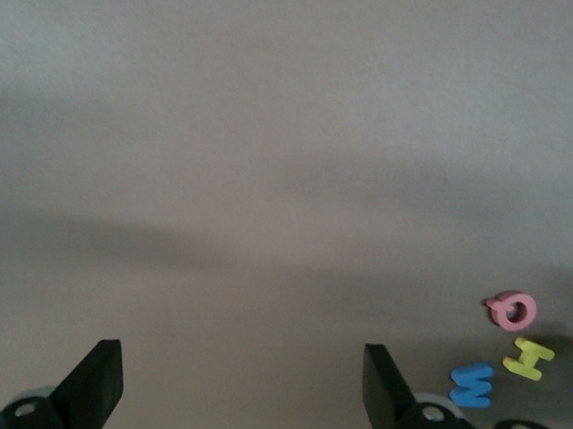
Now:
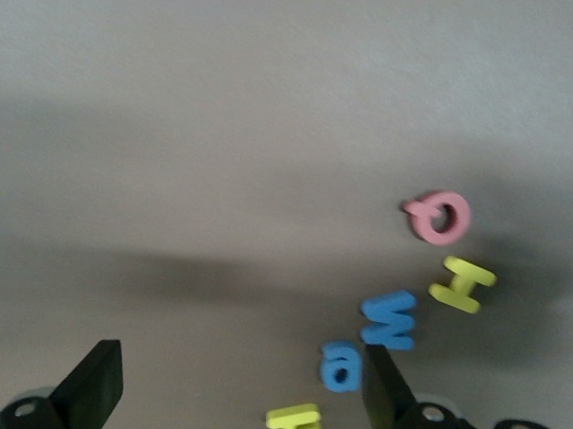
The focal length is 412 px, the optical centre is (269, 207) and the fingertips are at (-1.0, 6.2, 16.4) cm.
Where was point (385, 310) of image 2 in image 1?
[469, 378]
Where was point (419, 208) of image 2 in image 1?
[498, 305]
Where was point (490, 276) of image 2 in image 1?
[551, 353]
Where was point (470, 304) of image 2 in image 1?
[535, 374]
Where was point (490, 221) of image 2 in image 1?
[553, 315]
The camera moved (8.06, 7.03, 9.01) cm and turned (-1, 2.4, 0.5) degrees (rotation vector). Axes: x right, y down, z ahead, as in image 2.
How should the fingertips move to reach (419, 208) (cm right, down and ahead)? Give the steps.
Match in image 1: (498, 305)
Lens distortion: small
With the camera's turn undone = (498, 305) rotated by (1, -2.4, -0.5) degrees = (476, 294)
Parallax in y = 294 − 208 = 86 px
Pixels from centre = 294 − 207 = 87 px
Depth = (focal length × move down − pixels from centre × move ahead) / parallax = (412 × 7.03 − 87 × 9.01) / 86 = (2896.36 − 783.87) / 86 = 2112.49 / 86 = 24.6 cm
Right of the camera = (x − centre x) × depth / focal length = (419 − 269) × 24.6 / 412 = 9.0 cm
Down from the camera = (y − centre y) × depth / focal length = (208 − 207) × 24.6 / 412 = 0.1 cm
Offset = (right, down, depth) − fingertips = (9.0, 0.1, 24.6) − (-1.0, 6.2, 16.4) = (10.0, -6.1, 8.2) cm
Between the fingers? no
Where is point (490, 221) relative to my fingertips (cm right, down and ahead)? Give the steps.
Match in image 1: (553, 315)
Lens distortion: small
With the camera's turn undone = (553, 315) rotated by (1, -2.4, -0.5) degrees = (528, 302)
Parallax in y = 302 − 221 = 81 px
Pixels from centre = 302 − 207 = 95 px
Depth = (focal length × move down − pixels from centre × move ahead) / parallax = (412 × 7.03 − 95 × 9.01) / 81 = (2896.36 − 855.95) / 81 = 2040.41 / 81 = 25.2 cm
Right of the camera ≈ 13.7 cm
Down from the camera ≈ 0.9 cm
Offset = (right, down, depth) − fingertips = (13.7, 0.9, 25.2) − (-1.0, 6.2, 16.4) = (14.7, -5.3, 8.8) cm
Between the fingers? no
